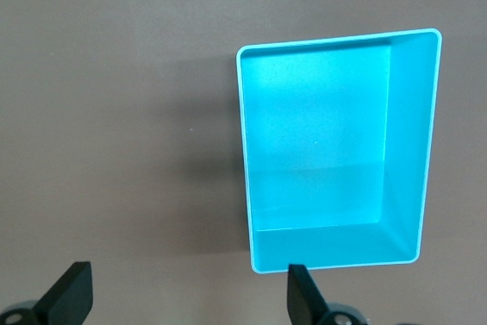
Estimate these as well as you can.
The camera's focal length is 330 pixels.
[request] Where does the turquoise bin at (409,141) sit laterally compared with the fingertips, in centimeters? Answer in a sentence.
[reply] With respect to the gripper tips, the lateral displacement of the turquoise bin at (409,141) is 28.4cm right.
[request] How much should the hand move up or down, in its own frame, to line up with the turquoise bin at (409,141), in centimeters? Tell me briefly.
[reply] It's 3.8cm up in the gripper's frame.
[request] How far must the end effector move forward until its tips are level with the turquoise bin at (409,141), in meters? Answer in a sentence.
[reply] Counting only the direction the gripper points, the turquoise bin at (409,141) is ahead of the jaw tips by 0.300m.
